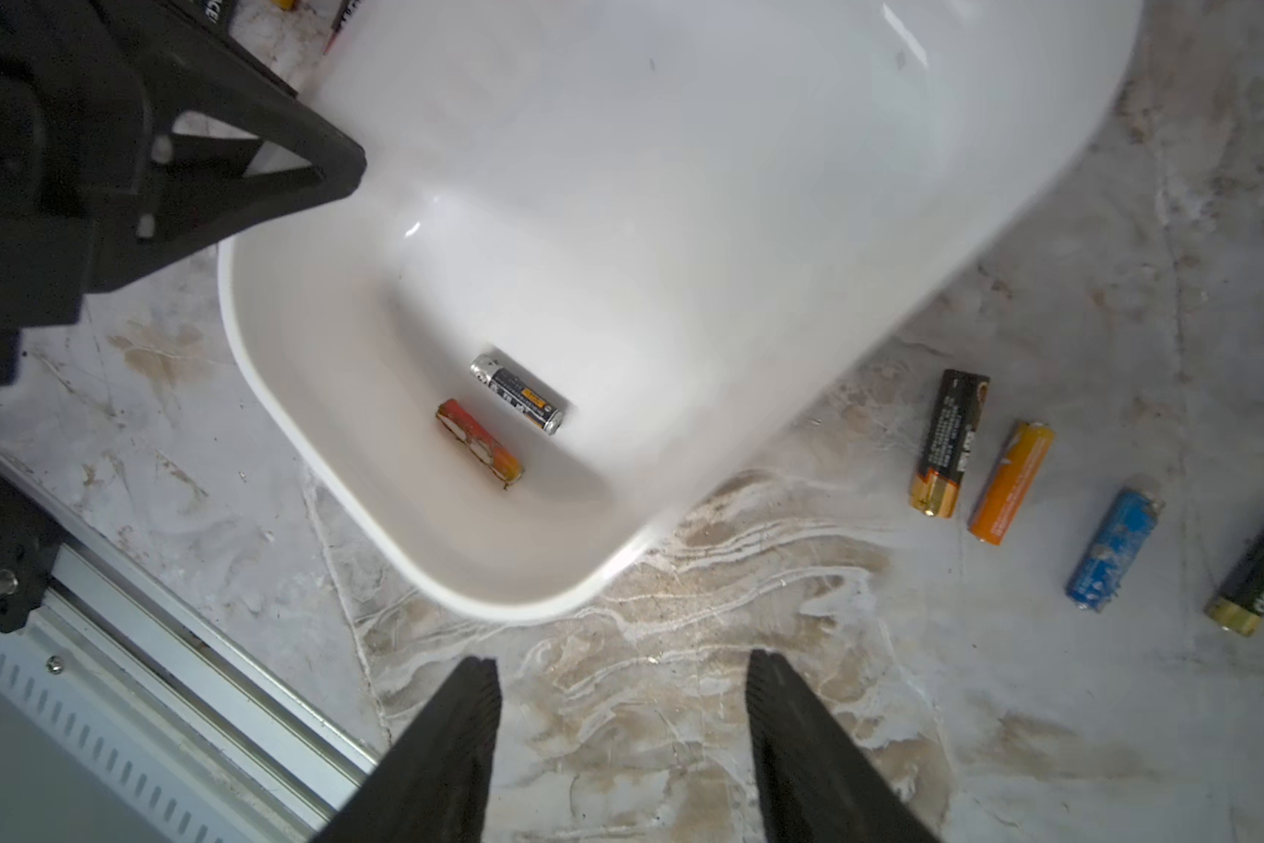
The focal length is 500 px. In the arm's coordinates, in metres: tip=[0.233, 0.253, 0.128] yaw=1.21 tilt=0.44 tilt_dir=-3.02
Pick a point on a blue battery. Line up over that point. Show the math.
Blue battery: at (1116, 549)
Going straight down, the gripper lands at: (686, 505)
Error right in the picture ~ 0.149 m
Error up in the picture ~ -0.003 m
Picture right, in the arm's axes = (cos(yaw), sin(yaw)) = (cos(1.21), sin(1.21)) = (0.353, 0.936)
Picture up, in the arm's axes = (-sin(yaw), cos(yaw)) = (-0.936, 0.353)
Move = error right * picture right + error up * picture up = 0.149 * (0.353, 0.936) + (-0.003) * (-0.936, 0.353) = (0.055, 0.138) m
New position = tip + move = (0.233, 0.253) + (0.055, 0.138) = (0.288, 0.391) m
Distance to move = sqrt(0.055**2 + 0.138**2) = 0.149 m
Lined up before the move (within 0.02 m)? 0.149 >= 0.02, so no
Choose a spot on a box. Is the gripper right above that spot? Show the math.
Box: at (293, 417)
Going straight down, the gripper lands at: (686, 505)
Error right in the picture ~ -0.119 m
Error up in the picture ~ 0.038 m
Picture right, in the arm's axes = (cos(yaw), sin(yaw)) = (cos(1.21), sin(1.21)) = (0.353, 0.936)
Picture up, in the arm's axes = (-sin(yaw), cos(yaw)) = (-0.936, 0.353)
Move = error right * picture right + error up * picture up = -0.119 * (0.353, 0.936) + 0.038 * (-0.936, 0.353) = (-0.078, -0.098) m
New position = tip + move = (0.233, 0.253) + (-0.078, -0.098) = (0.155, 0.155) m
Distance to move = sqrt((-0.078)**2 + (-0.098)**2) = 0.125 m
Lined up (within 0.02 m)? 0.125 >= 0.02, so no
